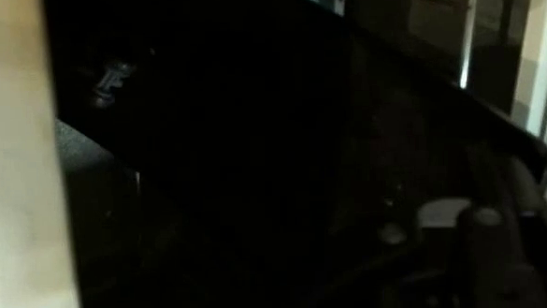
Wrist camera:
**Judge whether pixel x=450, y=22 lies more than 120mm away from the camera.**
Yep.

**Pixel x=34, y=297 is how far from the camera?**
Approximately 121mm.

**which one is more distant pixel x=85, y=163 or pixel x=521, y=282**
Pixel x=85, y=163.

